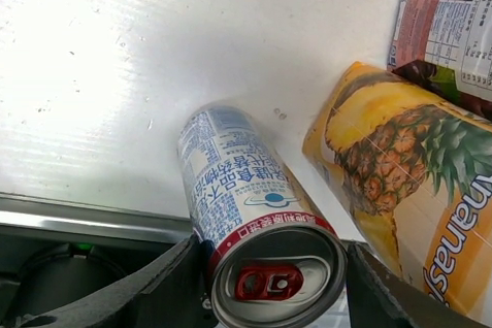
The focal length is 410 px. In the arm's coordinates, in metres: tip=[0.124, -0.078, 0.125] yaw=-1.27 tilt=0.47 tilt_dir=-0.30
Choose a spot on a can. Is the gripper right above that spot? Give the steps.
Can: pixel (275, 254)
Where the gripper would land: (275, 250)
Offset right in the image ≈ -0.003 m
Offset up in the image ≈ 0.006 m
Image right, in the arm's axes = (cos(yaw), sin(yaw)) = (cos(-1.27), sin(-1.27)) = (0.296, -0.955)
Image up, in the arm's axes = (-sin(yaw), cos(yaw)) = (0.955, 0.296)
Move = offset right × image right + offset up × image up = -0.003 × (0.296, -0.955) + 0.006 × (0.955, 0.296) = (0.005, 0.005) m
New position = tip + move = (0.124, -0.078) + (0.005, 0.005) = (0.129, -0.073) m
Length of the move = √(0.005² + 0.005²) = 0.007 m
Lined up (within 0.02 m)? 0.007 < 0.02, so yes
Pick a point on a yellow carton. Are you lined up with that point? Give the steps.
Yellow carton: pixel (491, 221)
Where the gripper would land: (275, 250)
Offset right in the image ≈ 0.056 m
Offset up in the image ≈ 0.026 m
Image right, in the arm's axes = (cos(yaw), sin(yaw)) = (cos(-1.27), sin(-1.27)) = (0.296, -0.955)
Image up, in the arm's axes = (-sin(yaw), cos(yaw)) = (0.955, 0.296)
Move = offset right × image right + offset up × image up = 0.056 × (0.296, -0.955) + 0.026 × (0.955, 0.296) = (0.041, -0.046) m
New position = tip + move = (0.124, -0.078) + (0.041, -0.046) = (0.165, -0.124) m
Length of the move = √(0.041² + (-0.046)²) = 0.062 m
Lined up (within 0.02 m)? 0.062 ≥ 0.02, so no
